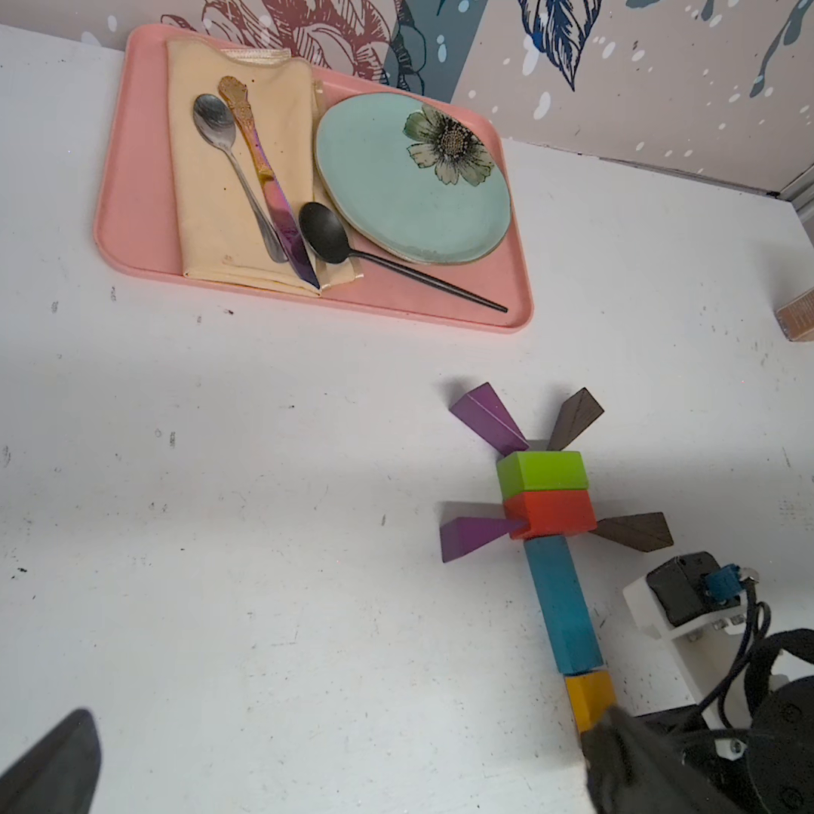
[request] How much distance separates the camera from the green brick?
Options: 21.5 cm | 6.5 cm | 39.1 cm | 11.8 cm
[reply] 39.1 cm
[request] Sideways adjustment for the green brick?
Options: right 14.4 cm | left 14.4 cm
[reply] right 14.4 cm
